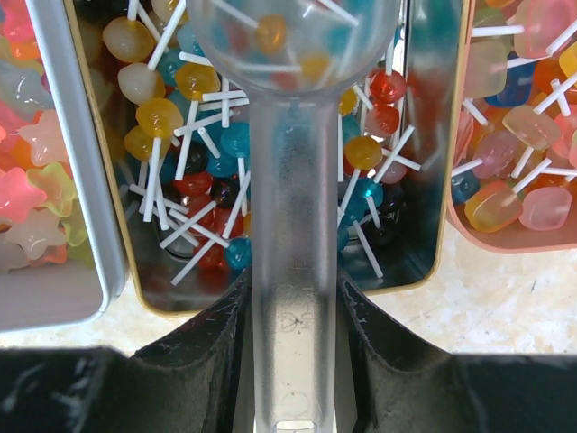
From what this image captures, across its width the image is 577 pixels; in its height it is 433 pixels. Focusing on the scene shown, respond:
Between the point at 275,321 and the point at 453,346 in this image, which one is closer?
the point at 275,321

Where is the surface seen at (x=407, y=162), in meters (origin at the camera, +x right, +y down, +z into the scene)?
(0.051, -0.023, 0.163)

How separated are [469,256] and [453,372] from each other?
19.7cm

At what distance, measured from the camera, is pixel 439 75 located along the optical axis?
0.136 m

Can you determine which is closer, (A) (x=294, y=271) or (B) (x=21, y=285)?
(A) (x=294, y=271)

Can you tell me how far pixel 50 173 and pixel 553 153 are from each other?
202 mm

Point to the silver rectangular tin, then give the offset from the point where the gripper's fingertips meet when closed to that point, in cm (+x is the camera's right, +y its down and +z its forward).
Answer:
(92, 180), offset (-6.2, -3.2, -3.0)

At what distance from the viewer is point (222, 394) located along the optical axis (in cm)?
6.3

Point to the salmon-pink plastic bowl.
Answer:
(570, 236)

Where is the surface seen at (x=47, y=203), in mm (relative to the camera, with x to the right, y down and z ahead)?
(-93, -5, 155)

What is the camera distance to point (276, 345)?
0.109m

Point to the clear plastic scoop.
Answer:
(296, 180)

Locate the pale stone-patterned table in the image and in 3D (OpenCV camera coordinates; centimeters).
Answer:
(556,297), at (16.6, 5.0, 23.0)

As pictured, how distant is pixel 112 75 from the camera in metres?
0.132

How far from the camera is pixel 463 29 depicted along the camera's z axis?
0.120 meters

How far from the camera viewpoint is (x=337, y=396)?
10.2 cm

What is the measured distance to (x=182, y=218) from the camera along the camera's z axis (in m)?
0.163

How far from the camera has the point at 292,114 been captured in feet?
0.356

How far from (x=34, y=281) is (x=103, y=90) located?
3.34 inches

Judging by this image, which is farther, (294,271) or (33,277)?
(33,277)

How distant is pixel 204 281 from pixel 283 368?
0.235ft
